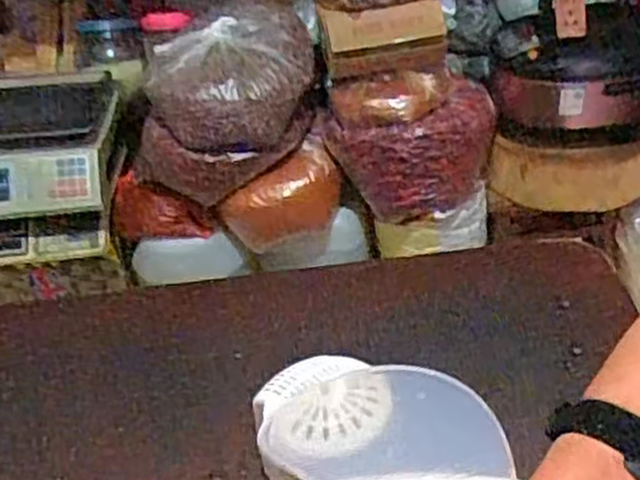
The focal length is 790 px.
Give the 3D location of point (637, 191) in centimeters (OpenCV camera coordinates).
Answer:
(59.1, -9.0, 139.6)

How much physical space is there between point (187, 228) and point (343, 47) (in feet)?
1.43

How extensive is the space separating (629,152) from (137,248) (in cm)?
92.3

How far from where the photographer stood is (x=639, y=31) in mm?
1520

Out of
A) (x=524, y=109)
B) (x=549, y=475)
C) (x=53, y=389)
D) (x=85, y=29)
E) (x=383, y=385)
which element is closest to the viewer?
(x=549, y=475)

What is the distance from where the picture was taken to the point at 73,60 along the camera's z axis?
169.4 cm

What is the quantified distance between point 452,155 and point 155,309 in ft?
2.22

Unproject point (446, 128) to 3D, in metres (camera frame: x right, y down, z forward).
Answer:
(0.223, -0.195, 1.361)

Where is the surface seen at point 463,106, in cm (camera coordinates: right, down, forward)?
(25.4, -23.7, 136.3)

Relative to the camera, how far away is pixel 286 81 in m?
1.39

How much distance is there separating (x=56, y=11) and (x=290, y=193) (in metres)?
0.64

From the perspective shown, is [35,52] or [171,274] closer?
[171,274]

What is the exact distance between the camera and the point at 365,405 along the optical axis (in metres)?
0.62

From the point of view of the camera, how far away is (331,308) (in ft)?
2.87

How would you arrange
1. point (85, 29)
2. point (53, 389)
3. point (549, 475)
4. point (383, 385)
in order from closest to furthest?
point (549, 475) < point (383, 385) < point (53, 389) < point (85, 29)

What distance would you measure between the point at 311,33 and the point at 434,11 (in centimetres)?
23.2

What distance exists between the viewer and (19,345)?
838 millimetres

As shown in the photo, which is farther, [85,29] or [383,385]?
[85,29]

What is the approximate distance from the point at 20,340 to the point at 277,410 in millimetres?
346

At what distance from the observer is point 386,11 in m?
1.32

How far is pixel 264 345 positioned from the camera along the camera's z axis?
0.86 m

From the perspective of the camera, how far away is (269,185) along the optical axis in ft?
4.65

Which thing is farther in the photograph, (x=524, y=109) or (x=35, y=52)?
(x=35, y=52)
